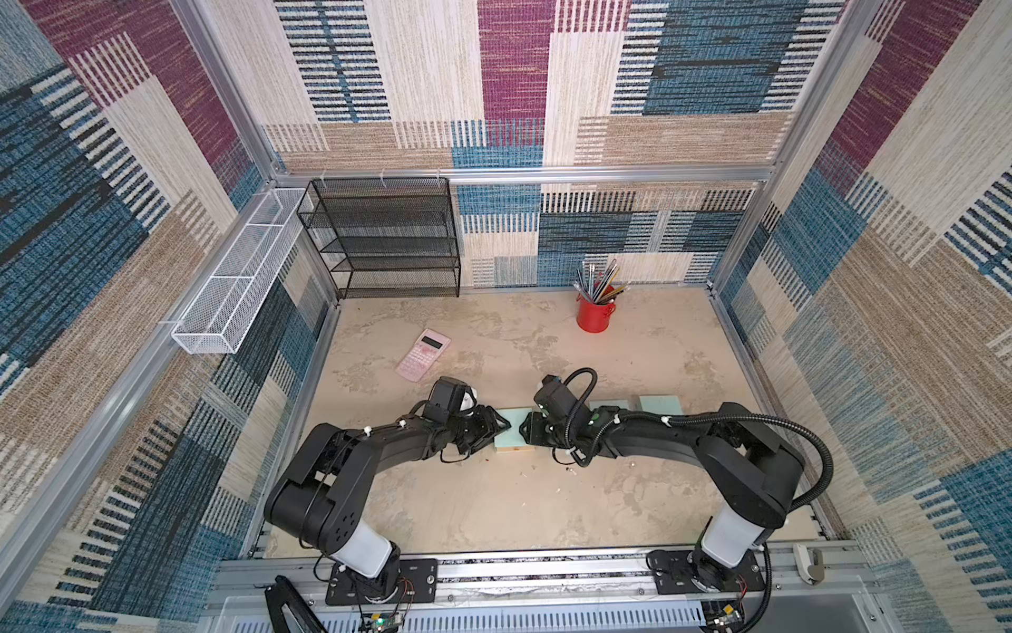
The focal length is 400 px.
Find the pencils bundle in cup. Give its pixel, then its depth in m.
(599, 289), 1.090 m
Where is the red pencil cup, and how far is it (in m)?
(593, 317), 1.112 m
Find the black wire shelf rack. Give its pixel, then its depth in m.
(377, 234), 1.101 m
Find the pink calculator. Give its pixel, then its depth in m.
(430, 345), 1.081 m
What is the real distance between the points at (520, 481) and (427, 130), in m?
0.798
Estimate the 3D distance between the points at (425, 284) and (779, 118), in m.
0.987
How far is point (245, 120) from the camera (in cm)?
83.0
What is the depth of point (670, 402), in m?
0.955
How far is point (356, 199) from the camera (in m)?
1.021
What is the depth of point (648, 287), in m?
1.267
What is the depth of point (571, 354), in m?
1.084
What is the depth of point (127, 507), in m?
0.593
